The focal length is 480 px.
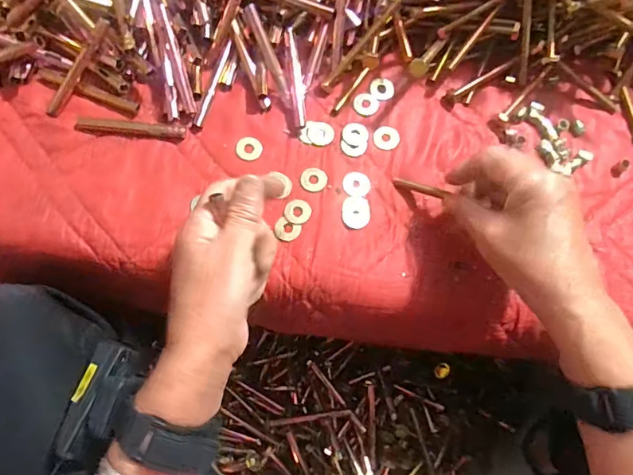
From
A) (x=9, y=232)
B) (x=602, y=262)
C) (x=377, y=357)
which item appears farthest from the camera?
(x=377, y=357)

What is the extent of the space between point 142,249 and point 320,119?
187 mm

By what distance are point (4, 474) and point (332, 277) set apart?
25.6 cm

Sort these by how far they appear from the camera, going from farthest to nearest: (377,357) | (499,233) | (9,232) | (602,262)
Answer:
(377,357), (602,262), (9,232), (499,233)

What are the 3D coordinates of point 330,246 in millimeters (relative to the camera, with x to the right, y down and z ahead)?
(11, 7, 389)

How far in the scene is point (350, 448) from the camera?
577 millimetres

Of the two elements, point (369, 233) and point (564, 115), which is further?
point (564, 115)

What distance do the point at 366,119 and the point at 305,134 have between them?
0.188 ft

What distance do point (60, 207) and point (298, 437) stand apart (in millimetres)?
378

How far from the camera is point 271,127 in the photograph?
0.42 m

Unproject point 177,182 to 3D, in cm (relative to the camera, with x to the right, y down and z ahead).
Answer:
(-11.5, -4.5, 39.3)

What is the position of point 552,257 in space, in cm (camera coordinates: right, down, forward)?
(14.5, 1.2, 30.6)

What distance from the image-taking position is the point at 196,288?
0.28 m

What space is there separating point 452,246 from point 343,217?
9.0 cm

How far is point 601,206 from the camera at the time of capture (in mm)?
429

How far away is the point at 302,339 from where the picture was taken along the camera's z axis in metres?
0.63

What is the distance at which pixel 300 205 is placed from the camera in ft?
1.31

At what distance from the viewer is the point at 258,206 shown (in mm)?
313

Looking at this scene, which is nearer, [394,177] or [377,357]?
[394,177]

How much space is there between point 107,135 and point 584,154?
414 mm

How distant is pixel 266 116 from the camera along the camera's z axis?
0.42m

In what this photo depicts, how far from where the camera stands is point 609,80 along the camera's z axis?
1.517 ft

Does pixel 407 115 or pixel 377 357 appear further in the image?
pixel 377 357
